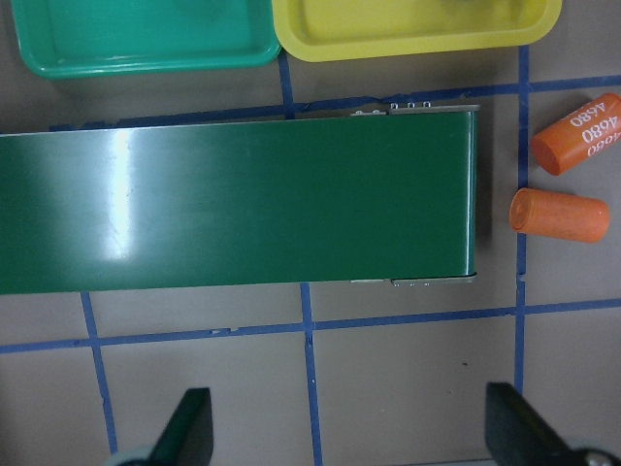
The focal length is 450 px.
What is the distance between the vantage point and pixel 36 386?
53.0 centimetres

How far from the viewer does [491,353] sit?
0.516 metres

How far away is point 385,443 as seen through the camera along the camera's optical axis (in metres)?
0.543

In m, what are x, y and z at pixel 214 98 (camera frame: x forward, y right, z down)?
(0.456, -0.099, -0.136)

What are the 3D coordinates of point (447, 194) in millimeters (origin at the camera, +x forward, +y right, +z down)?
(407, 122, -35)

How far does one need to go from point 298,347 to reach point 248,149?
0.239 meters

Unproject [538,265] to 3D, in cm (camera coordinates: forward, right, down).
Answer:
(49.2, 24.6, 3.5)

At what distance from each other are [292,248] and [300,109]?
14.5 cm

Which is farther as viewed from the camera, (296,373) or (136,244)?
(296,373)

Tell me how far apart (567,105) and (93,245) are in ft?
1.585

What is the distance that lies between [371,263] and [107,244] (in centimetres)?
24.6

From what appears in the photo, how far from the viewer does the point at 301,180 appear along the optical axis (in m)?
0.405

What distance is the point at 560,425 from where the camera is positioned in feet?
1.758

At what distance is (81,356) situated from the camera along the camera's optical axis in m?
0.521

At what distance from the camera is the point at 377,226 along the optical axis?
41.3cm

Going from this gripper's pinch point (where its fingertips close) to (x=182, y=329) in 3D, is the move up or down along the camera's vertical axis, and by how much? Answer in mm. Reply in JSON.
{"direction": "down", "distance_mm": 52}

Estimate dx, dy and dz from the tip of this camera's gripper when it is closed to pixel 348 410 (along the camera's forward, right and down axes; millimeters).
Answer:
(373, 31, 152)

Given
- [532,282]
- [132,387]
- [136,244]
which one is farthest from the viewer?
[132,387]

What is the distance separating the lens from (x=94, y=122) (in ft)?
1.515

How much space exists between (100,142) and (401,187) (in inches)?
10.66

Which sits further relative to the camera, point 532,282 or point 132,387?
point 132,387

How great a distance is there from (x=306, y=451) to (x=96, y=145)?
41.6 centimetres

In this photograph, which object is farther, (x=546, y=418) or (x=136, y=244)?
(x=546, y=418)

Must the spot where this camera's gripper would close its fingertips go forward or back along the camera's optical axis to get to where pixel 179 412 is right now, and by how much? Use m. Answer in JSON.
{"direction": "back", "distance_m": 0.032}

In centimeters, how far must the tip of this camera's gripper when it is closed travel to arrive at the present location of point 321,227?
26.1

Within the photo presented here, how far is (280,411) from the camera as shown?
53.4cm

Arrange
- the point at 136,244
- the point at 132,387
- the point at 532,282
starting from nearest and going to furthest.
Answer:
the point at 136,244 < the point at 532,282 < the point at 132,387
